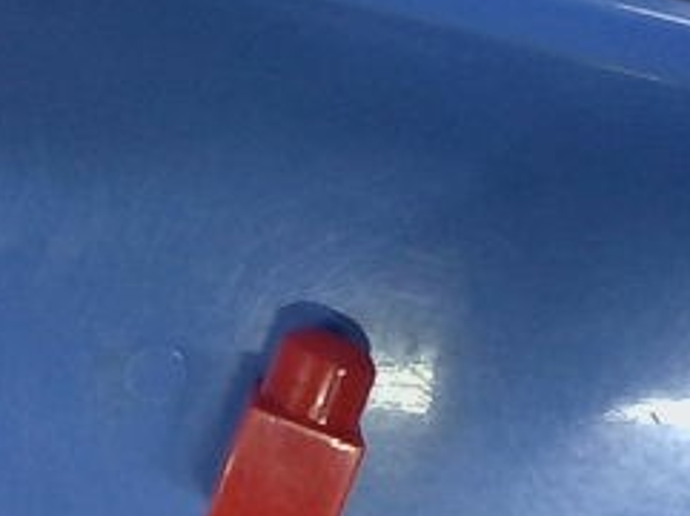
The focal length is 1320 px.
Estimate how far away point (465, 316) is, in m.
0.36
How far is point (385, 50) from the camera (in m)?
0.35
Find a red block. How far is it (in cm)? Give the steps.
Position in the image: (296, 457)
Endpoints: (241, 426), (357, 469)
Size in pixels = sqrt((357 - 241)^2 + (469 - 426)^2) = 124 px
Physical size: about 3.1 cm
Distance = focal length * physical size / size in pixels = 1320 * 3.1 / 124 = 33.0 cm
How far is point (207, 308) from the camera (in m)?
0.36
